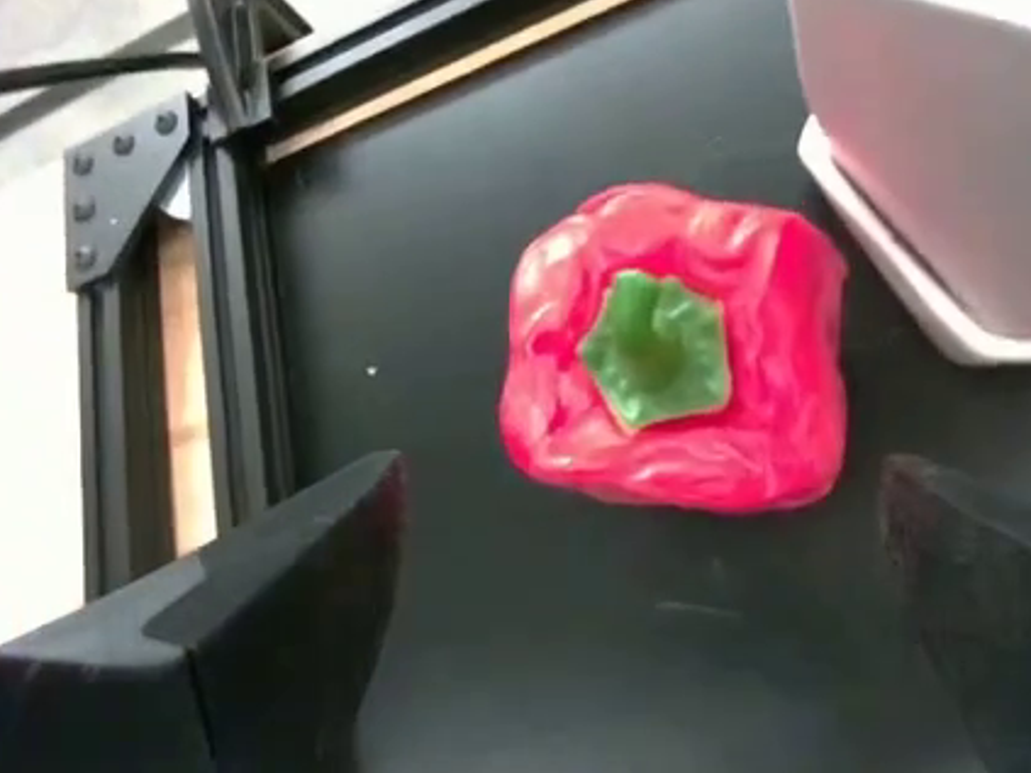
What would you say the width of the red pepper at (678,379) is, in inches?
2.4
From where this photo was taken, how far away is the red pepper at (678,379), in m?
0.144
